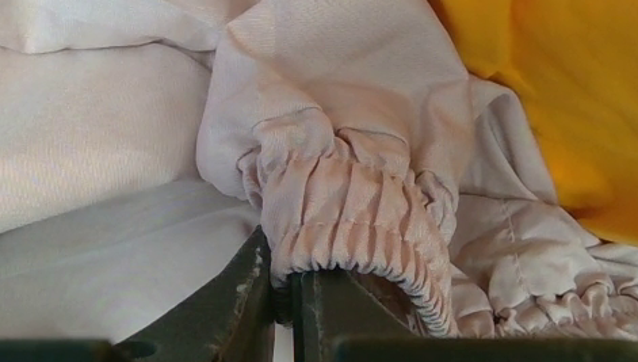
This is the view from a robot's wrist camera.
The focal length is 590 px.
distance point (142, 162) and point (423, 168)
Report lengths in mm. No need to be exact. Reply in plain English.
approx 80 millimetres
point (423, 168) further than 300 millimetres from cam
No
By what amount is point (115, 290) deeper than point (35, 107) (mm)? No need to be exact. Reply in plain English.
Around 26 millimetres deeper.
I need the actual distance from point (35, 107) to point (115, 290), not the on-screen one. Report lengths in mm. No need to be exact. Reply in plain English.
approx 63 millimetres
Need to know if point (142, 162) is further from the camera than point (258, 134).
Yes
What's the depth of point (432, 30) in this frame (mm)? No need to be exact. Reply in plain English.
153 millimetres from the camera.
